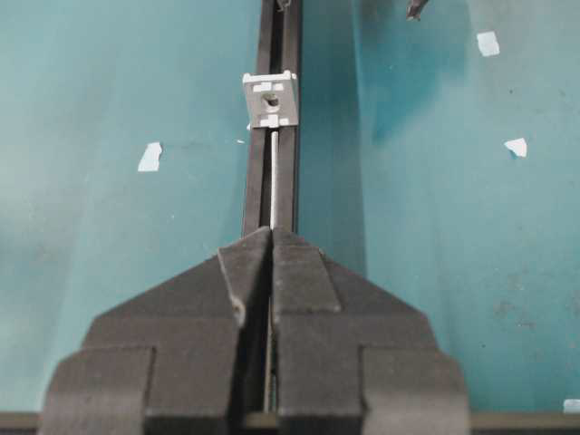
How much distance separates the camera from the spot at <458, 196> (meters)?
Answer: 0.264 meters
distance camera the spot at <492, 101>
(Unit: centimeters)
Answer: 29.2 centimeters
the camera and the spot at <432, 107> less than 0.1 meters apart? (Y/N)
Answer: N
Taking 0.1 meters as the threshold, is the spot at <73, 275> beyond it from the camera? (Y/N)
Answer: Y
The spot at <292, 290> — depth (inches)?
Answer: 3.8 inches
